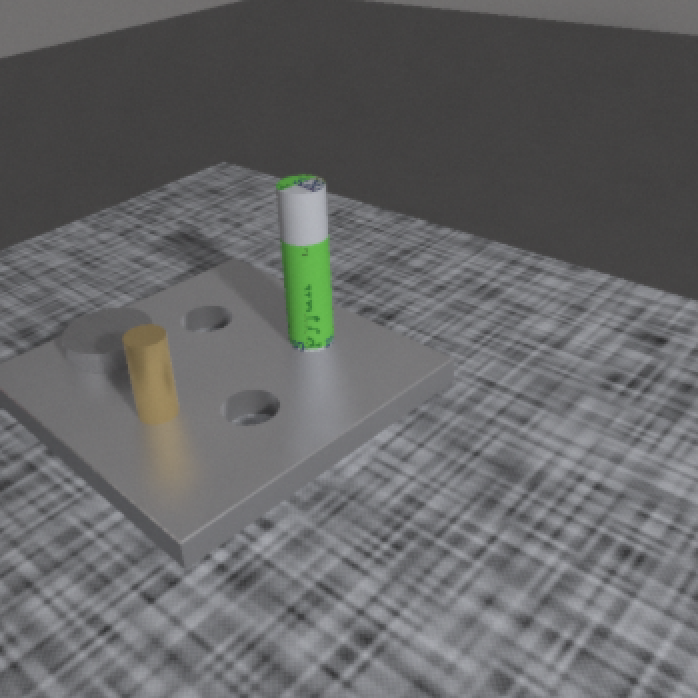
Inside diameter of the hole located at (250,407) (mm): 20 mm
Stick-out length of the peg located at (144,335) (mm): 30 mm
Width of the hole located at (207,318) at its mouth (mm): 21 mm
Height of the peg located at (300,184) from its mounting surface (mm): 62 mm
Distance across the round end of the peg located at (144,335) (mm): 14 mm
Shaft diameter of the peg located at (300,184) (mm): 17 mm
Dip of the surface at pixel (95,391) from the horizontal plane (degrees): 0°
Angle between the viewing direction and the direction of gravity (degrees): 57°
